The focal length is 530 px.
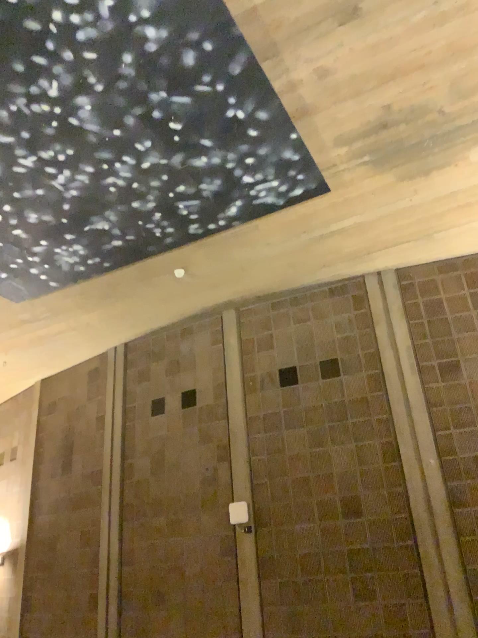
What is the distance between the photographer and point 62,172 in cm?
432

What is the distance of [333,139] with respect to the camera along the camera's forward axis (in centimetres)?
430

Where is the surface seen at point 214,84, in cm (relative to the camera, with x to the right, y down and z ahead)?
(-16, -156, 366)

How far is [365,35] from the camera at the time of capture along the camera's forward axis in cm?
347

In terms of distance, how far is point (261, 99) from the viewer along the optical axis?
3.83 meters

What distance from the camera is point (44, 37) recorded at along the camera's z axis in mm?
3260

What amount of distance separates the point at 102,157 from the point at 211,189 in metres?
1.01

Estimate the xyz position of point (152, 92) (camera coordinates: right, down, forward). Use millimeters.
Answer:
(-594, -1518, 3680)

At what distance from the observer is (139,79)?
11.8 feet

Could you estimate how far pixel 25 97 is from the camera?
12.0 feet

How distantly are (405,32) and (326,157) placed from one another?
3.91 ft

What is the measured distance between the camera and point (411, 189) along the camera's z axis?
4926 millimetres

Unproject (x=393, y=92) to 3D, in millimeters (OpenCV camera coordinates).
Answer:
(1138, -1610, 3902)

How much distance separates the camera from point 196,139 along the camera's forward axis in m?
4.11
